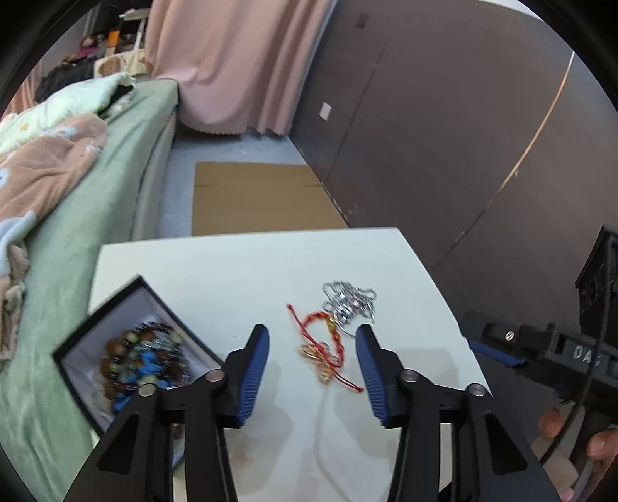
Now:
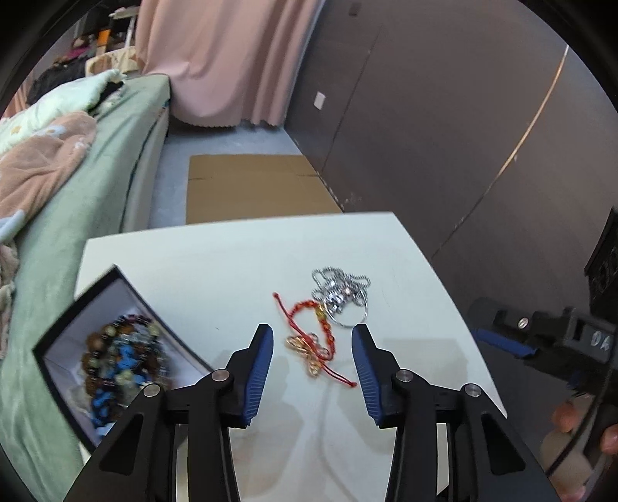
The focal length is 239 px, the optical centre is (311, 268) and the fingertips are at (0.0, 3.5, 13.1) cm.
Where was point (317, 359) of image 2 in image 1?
[328, 366]
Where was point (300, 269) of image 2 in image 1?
[310, 282]
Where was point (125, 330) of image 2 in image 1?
[146, 337]
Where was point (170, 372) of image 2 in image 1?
[191, 377]
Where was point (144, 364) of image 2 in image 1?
[167, 370]
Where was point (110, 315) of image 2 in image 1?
[131, 322]
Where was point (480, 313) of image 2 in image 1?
[470, 326]
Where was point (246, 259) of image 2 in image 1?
[260, 271]
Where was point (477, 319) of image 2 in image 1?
[467, 331]
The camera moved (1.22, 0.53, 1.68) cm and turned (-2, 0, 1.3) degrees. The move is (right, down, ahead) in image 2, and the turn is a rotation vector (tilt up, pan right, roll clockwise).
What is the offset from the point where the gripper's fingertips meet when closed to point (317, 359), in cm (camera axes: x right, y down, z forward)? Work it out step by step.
In image 1: (328, 366)
Lens distortion: too large to triangulate
Depth by eye ≈ 19.7 cm
Right of the camera ≈ 0.5 cm
Down from the camera ≈ 7.8 cm
Offset = (right, down, depth) − fingertips = (0.5, 7.8, 19.7) − (0.0, 3.5, 13.1) = (0.5, 4.3, 6.6) cm
Between the fingers? no
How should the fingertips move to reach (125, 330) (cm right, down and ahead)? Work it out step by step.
In image 1: (146, 337)
Lens distortion: too large to triangulate
Depth by eye ≈ 13.8 cm
Right of the camera ≈ -14.3 cm
Down from the camera ≈ 4.7 cm
Offset = (right, down, depth) − fingertips = (-14.3, 4.7, 13.8) − (0.0, 3.5, 13.1) = (-14.3, 1.2, 0.7) cm
Between the fingers? no
